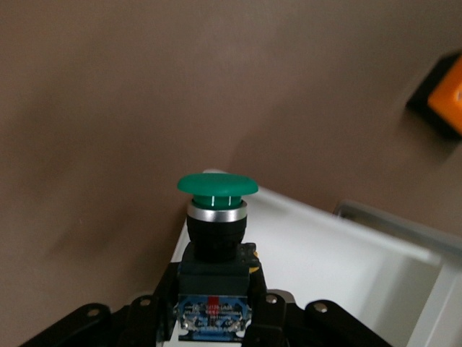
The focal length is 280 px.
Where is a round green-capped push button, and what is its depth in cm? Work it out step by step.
Pixel: (215, 191)
Edges: (182, 191), (256, 191)
Size in the image = 256 − 182 = 74 px
True size ≈ 3.5 cm
Depth = focal length × true size ÷ size in the image = 280 × 3.5 ÷ 74 = 13.2 cm
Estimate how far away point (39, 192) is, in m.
0.294
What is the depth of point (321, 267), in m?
0.274
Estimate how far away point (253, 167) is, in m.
0.319
